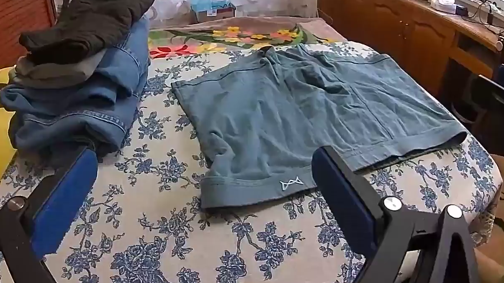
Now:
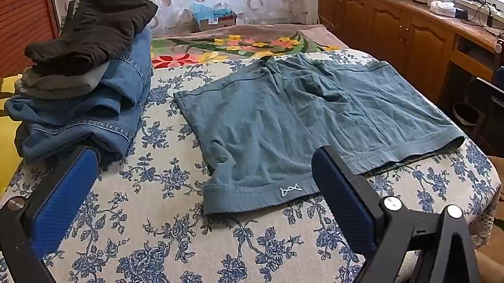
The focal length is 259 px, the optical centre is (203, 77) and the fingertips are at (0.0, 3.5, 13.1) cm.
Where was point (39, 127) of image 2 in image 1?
[33, 117]
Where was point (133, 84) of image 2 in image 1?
[130, 73]
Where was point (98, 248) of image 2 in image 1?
[92, 243]
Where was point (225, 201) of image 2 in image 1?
[224, 194]
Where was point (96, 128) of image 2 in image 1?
[91, 118]
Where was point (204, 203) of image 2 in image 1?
[202, 197]
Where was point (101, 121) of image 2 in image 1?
[97, 110]
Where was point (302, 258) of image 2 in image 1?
[303, 254]
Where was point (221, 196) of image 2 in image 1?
[219, 189]
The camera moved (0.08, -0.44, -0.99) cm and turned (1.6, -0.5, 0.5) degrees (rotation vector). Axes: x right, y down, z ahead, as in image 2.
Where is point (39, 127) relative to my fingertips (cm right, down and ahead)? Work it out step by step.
Match in image 1: (33, 117)
Lens distortion: too large to triangulate
Depth by eye ≈ 27.5 cm
Right of the camera ≈ -20.7 cm
Down from the camera ≈ 6.3 cm
Offset = (right, down, depth) - fingertips = (-20.7, 6.3, 27.5) - (0.0, 3.5, 13.1) = (-20.7, 2.8, 14.4) cm
Would closing now pinch that exact spot? no
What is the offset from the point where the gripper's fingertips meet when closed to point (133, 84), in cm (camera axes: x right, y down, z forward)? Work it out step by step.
Match in image 1: (130, 73)
Lens distortion: small
With the camera's turn undone = (130, 73) rotated by (-1.6, 0.5, -0.5) degrees = (132, 81)
Disparity in y = 81 - 84 = -3 px, too small to triangulate
Depth by eye ≈ 34.1 cm
Right of the camera ≈ -9.4 cm
Down from the camera ≈ 1.0 cm
Offset = (right, down, depth) - fingertips = (-9.4, 1.0, 34.1) - (0.0, 3.5, 13.1) = (-9.4, -2.5, 21.0) cm
Would closing now pinch that exact spot? no
